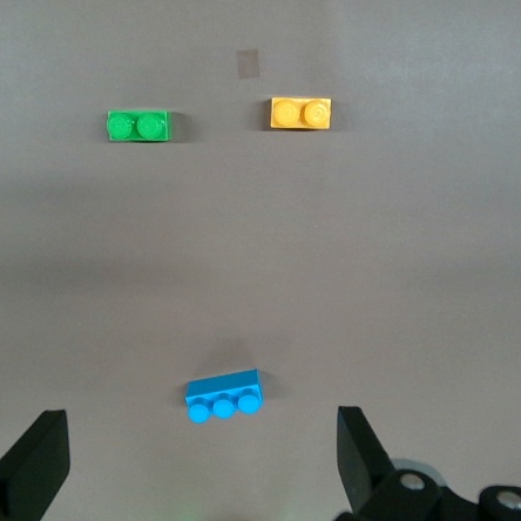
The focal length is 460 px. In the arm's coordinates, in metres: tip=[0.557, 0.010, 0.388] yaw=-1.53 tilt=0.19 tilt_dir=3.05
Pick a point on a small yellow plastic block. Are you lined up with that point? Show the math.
Small yellow plastic block: pixel (293, 113)
Spot straight below the gripper: (232, 204)
Offset right in the picture: about 0.067 m
Offset up in the picture: about 0.105 m
Picture right, in the arm's axes = (cos(yaw), sin(yaw)) = (cos(-1.53), sin(-1.53)) = (0.041, -0.999)
Picture up, in the arm's axes = (-sin(yaw), cos(yaw)) = (0.999, 0.041)
Move = offset right * picture right + offset up * picture up = 0.067 * (0.041, -0.999) + 0.105 * (0.999, 0.041) = (0.108, -0.063) m
New position = tip + move = (0.557, 0.010) + (0.108, -0.063) = (0.665, -0.053) m
Distance to move = sqrt(0.108^2 + (-0.063)^2) = 0.125 m
Lined up (within 0.02 m)? 0.125 >= 0.02, so no
